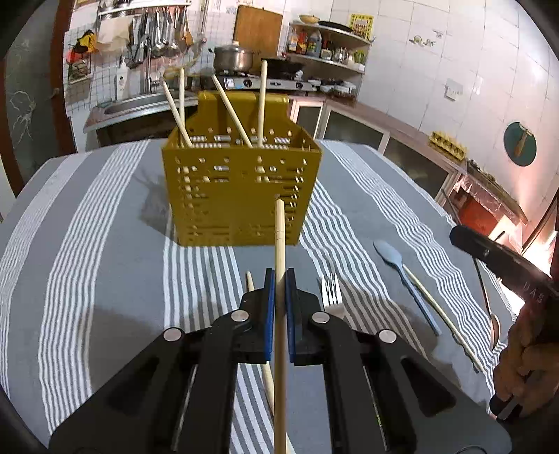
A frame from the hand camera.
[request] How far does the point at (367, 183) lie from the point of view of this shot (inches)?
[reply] 16.8 in, roughly.
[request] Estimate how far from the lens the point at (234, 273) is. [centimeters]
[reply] 22.7 cm from the camera.
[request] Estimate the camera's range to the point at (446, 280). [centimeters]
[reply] About 25.5 cm.
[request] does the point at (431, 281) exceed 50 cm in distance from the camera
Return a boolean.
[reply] False
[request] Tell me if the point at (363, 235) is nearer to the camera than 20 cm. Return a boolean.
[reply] False
